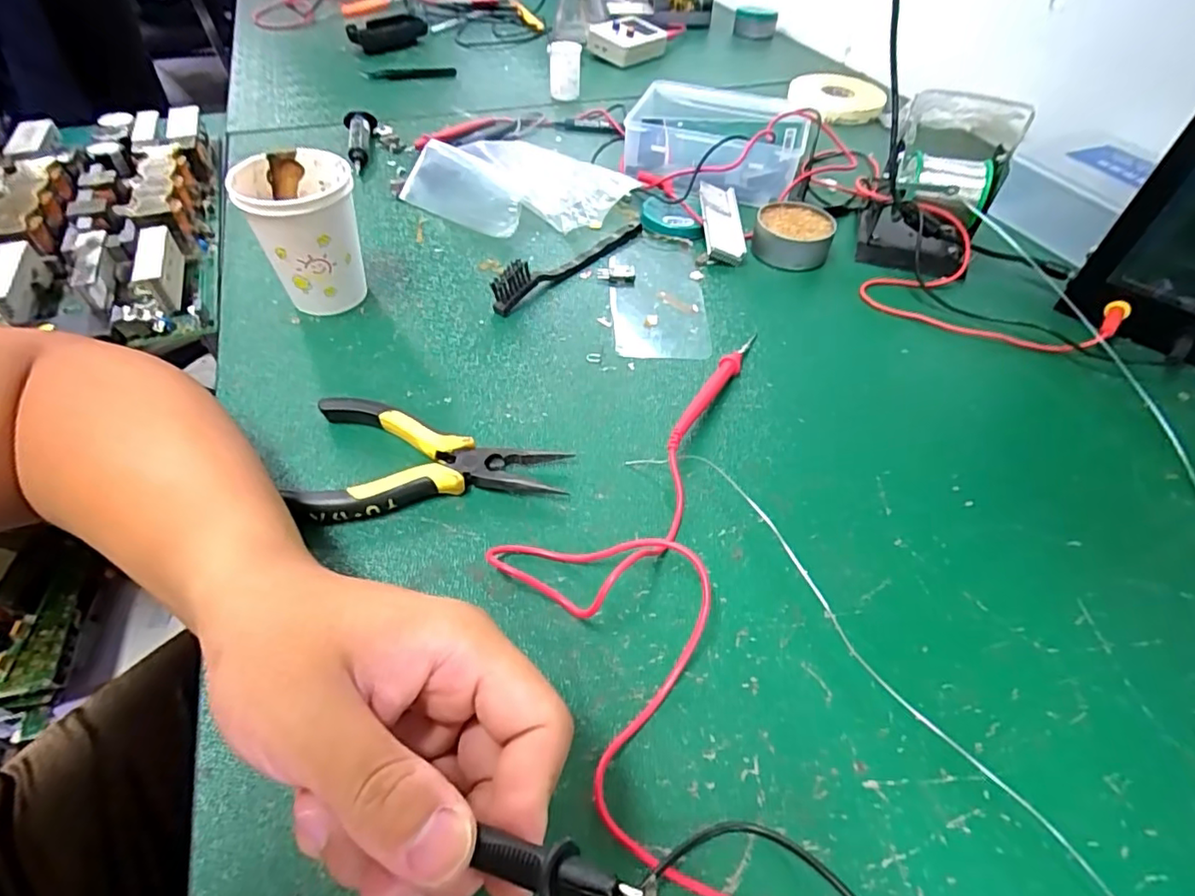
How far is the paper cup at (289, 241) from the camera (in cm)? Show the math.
Edge pixels: (309, 147), (309, 315)
True size across the view ≈ 11.7 cm
Apparent size = 315 − 147 = 168 px
Focal length ≈ 600 px
Depth = focal length × true size ÷ apparent size = 600 × 11.7 ÷ 168 = 41.8 cm
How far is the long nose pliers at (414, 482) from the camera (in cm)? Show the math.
Edge pixels: (326, 398), (558, 459)
True size across the view ≈ 13.4 cm
Apparent size = √((558 − 326)² + (459 − 398)²) = 240 px
Depth = focal length × true size ÷ apparent size = 600 × 13.4 ÷ 240 = 33.5 cm
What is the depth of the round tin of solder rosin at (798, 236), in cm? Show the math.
Edge pixels: (752, 233), (835, 233)
True size across the view ≈ 7.1 cm
Apparent size = 835 − 752 = 83 px
Depth = focal length × true size ÷ apparent size = 600 × 7.1 ÷ 83 = 51.3 cm
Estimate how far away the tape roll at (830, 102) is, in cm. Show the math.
Edge pixels: (787, 91), (884, 107)
True size across the view ≈ 12.1 cm
Apparent size = √((884 − 787)² + (107 − 91)²) = 98 px
Depth = focal length × true size ÷ apparent size = 600 × 12.1 ÷ 98 = 74.1 cm
